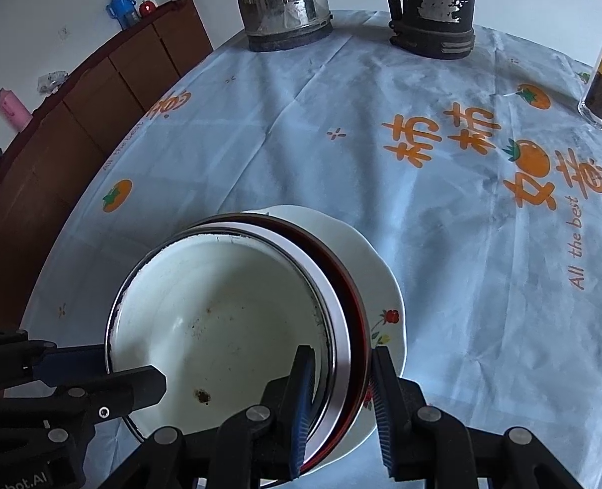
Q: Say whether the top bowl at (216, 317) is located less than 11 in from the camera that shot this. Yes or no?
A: yes
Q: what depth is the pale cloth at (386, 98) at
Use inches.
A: about 13.0 in
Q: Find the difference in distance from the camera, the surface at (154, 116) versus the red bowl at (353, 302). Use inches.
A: about 13.1 in
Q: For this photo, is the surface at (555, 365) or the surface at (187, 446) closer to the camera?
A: the surface at (187, 446)
